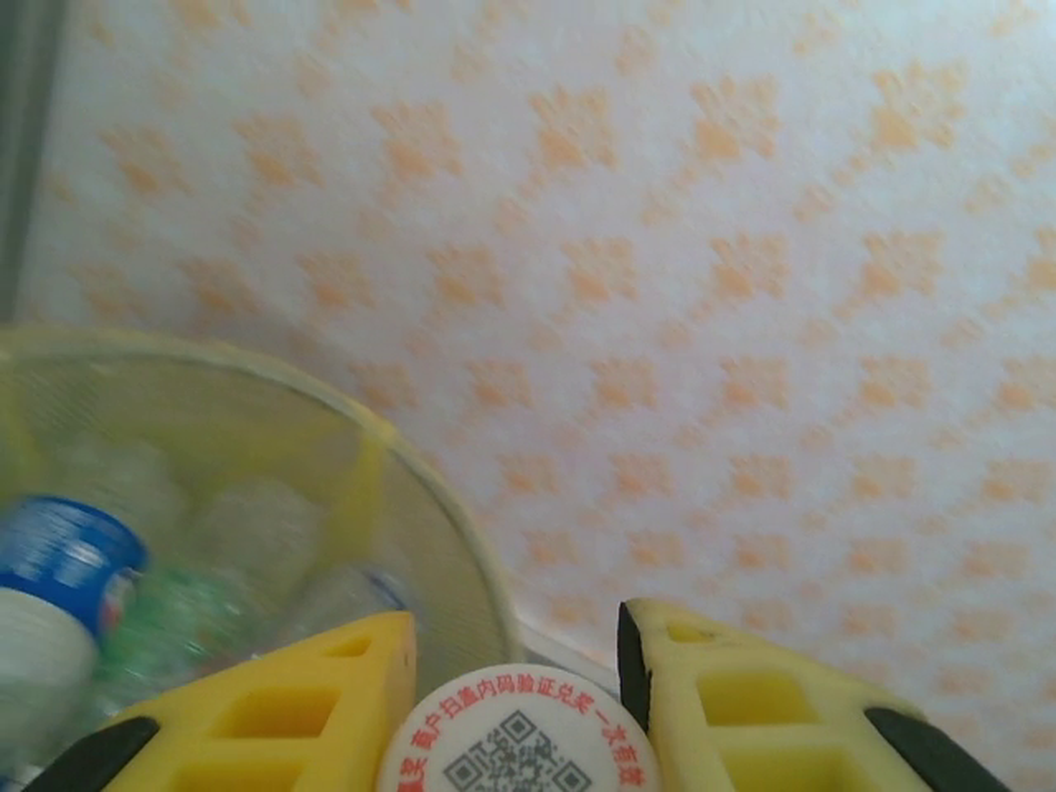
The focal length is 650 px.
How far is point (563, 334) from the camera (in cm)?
47.0
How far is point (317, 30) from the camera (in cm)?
36.8
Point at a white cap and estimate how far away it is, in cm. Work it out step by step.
Position in the image: (522, 726)
Opposite edges: (400, 728), (639, 728)
Size in the image = 639 - 400 = 239 px
Physical size ≈ 2.5 cm
Distance from the camera = focal length × physical size / size in the image = 650 × 2.5 / 239 = 6.8 cm
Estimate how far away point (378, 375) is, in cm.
51.4
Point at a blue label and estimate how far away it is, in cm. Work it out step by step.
Position in the image: (68, 553)
Opposite edges: (46, 600), (95, 510)
Size in the image = √((95 - 46)² + (600 - 510)²) = 102 px
Physical size ≈ 3.5 cm
Distance from the camera = focal length × physical size / size in the image = 650 × 3.5 / 102 = 22.3 cm
